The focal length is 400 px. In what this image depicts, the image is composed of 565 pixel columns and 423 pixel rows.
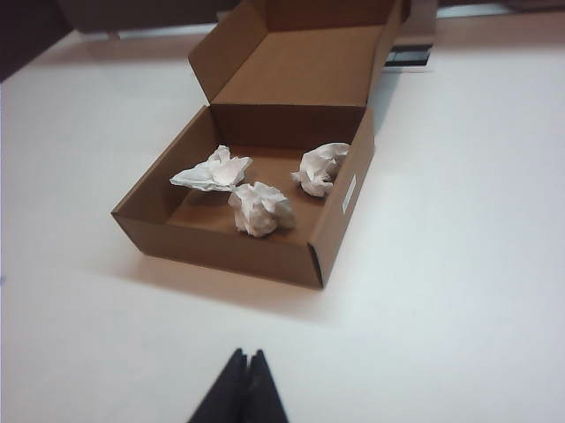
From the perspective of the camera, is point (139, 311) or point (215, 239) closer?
point (215, 239)

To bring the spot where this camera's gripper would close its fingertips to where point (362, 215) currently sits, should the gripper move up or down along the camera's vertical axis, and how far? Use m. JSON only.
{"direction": "up", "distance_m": 0.032}

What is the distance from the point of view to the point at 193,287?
0.373 metres

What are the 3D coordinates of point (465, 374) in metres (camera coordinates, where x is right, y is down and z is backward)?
(0.120, 0.111, -0.271)

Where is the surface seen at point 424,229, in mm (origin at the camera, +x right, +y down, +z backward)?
(122, 17, -359)

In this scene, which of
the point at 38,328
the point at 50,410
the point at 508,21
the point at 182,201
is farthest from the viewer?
the point at 508,21

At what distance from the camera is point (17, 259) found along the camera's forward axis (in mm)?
457

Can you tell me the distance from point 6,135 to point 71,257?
389 millimetres

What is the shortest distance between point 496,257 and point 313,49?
0.331 metres

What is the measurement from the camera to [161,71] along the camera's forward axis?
2.333 feet

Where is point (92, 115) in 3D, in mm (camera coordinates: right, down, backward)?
(-317, -153, -655)

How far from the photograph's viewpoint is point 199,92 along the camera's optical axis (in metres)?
0.628

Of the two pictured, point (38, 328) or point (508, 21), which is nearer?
point (38, 328)

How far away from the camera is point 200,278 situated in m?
0.379

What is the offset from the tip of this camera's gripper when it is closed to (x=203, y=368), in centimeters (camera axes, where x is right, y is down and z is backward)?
(-5.7, 8.8, -22.1)

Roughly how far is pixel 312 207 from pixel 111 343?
0.723ft

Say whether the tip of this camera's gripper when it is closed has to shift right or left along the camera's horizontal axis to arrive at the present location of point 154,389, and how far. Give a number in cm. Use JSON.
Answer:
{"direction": "left", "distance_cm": 9.5}

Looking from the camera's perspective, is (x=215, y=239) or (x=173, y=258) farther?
(x=173, y=258)

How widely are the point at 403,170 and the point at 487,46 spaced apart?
0.256 metres

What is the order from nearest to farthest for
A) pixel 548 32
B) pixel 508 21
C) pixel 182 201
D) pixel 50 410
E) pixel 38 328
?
pixel 50 410 < pixel 38 328 < pixel 182 201 < pixel 548 32 < pixel 508 21

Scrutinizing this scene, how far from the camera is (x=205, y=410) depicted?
7.8 centimetres

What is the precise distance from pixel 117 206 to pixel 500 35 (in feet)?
1.735

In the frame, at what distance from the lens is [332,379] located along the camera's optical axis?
0.947 feet

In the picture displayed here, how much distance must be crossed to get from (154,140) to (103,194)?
0.107m

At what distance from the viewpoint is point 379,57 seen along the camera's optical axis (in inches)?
15.62

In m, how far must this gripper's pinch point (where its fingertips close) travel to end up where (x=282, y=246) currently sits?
0.209

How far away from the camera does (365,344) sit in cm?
30.1
